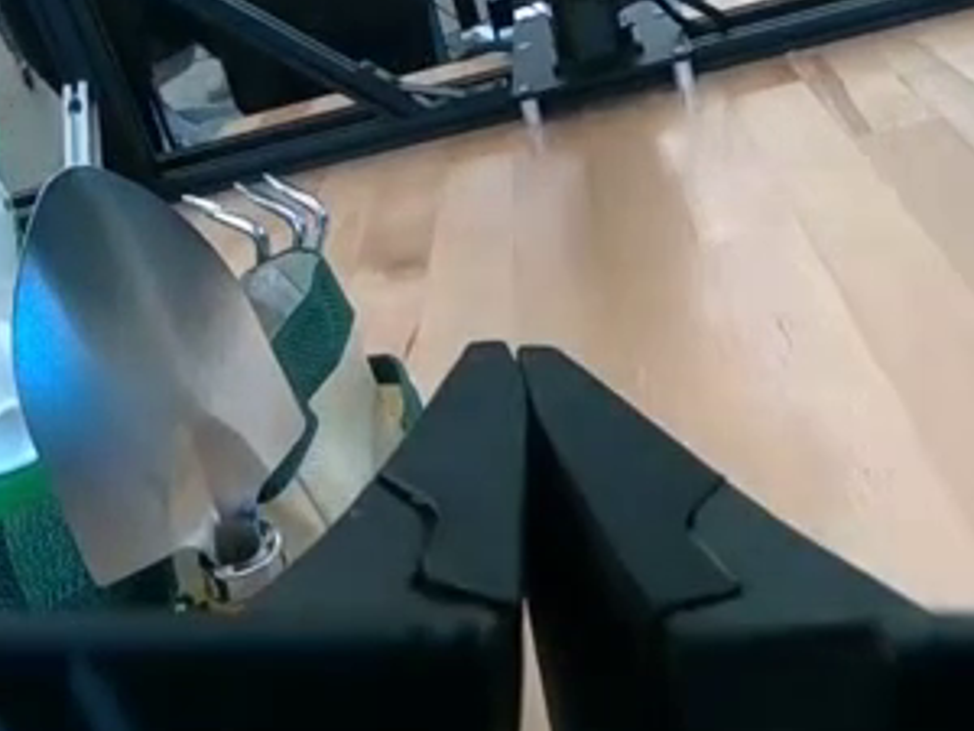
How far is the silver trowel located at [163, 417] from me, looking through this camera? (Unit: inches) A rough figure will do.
That's 7 in.
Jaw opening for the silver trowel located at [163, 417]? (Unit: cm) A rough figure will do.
I'd put it at 4 cm.
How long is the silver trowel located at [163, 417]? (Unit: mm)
I'd put the silver trowel located at [163, 417] at 76 mm.
